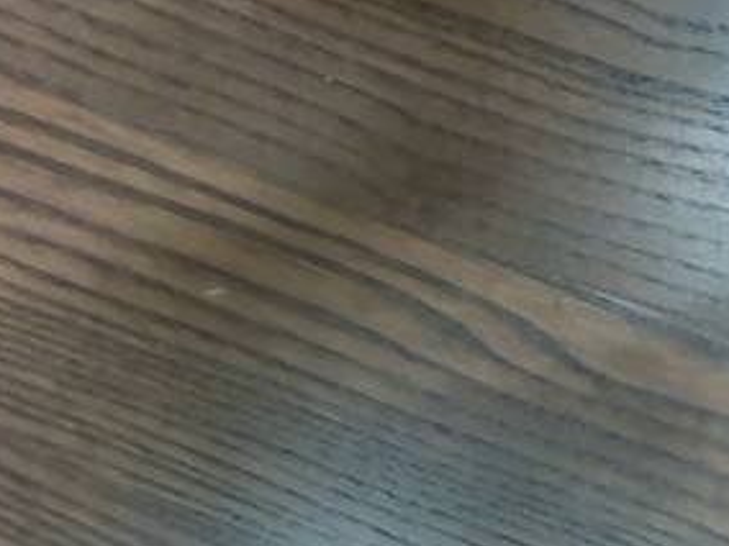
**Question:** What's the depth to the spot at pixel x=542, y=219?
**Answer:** Roughly 15.6 centimeters.

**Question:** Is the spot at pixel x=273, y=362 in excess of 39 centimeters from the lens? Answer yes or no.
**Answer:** no

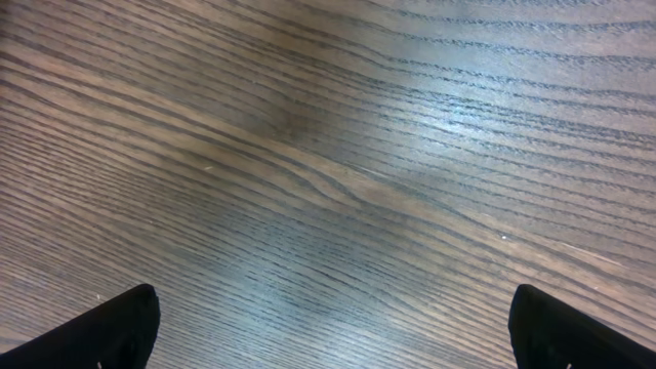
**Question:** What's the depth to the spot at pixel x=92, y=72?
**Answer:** Roughly 15.9 centimeters.

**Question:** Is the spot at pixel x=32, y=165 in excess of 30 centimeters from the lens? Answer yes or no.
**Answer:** no

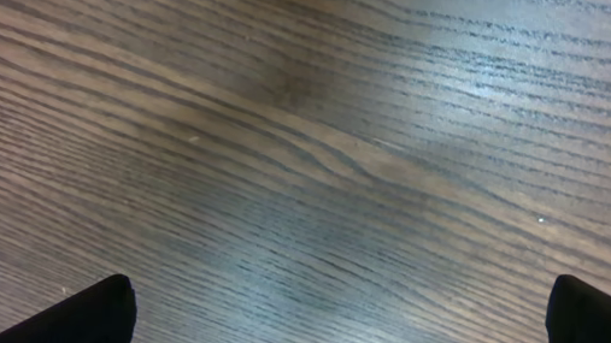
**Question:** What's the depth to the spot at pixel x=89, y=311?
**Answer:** Roughly 8.4 centimeters.

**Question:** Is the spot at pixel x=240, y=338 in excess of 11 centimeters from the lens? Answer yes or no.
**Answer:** yes

